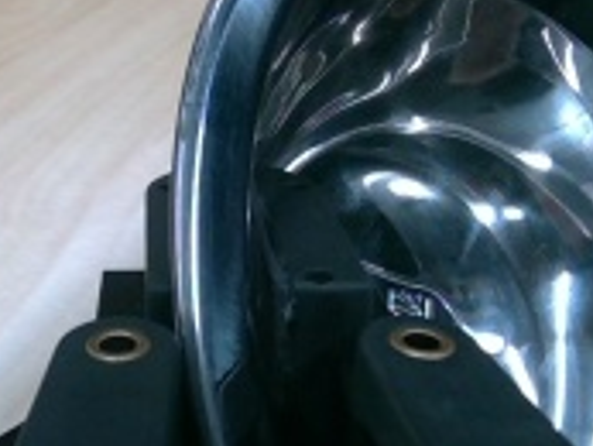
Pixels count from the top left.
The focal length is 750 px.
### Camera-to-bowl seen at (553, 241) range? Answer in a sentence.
Relative to the camera, the bowl seen at (553, 241) sits at a depth of 0.187 m.

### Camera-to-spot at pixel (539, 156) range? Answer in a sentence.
Relative to the camera, the spot at pixel (539, 156) sits at a depth of 0.186 m.

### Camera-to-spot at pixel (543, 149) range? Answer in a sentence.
Relative to the camera, the spot at pixel (543, 149) sits at a depth of 0.186 m.

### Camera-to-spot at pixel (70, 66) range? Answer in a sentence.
Relative to the camera, the spot at pixel (70, 66) sits at a depth of 0.302 m.

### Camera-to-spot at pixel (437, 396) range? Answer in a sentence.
Relative to the camera, the spot at pixel (437, 396) sits at a depth of 0.071 m.

